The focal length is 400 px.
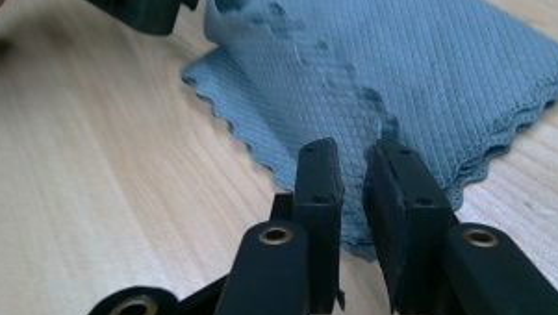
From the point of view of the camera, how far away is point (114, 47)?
0.219 metres

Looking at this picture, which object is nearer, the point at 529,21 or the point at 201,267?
the point at 201,267

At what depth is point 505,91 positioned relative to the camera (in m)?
0.137

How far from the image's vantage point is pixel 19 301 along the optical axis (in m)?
0.149

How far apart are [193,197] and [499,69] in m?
0.124

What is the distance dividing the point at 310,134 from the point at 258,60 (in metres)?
0.042

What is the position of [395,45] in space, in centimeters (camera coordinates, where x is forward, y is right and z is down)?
(16.1, 4.8, -4.6)

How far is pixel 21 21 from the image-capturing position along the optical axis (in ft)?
0.841

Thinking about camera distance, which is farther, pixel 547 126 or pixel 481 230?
pixel 547 126

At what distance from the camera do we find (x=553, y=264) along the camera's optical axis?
10.8 cm

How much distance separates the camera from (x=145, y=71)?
0.202 metres

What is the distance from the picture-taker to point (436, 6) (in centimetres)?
16.7

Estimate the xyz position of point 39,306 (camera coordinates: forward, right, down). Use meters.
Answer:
(0.146, -0.081, 0.051)

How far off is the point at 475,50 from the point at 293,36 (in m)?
0.071

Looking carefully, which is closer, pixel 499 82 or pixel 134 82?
pixel 499 82

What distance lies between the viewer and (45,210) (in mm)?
169

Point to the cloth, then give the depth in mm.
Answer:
(431, 50), 155 mm

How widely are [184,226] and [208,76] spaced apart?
0.220ft
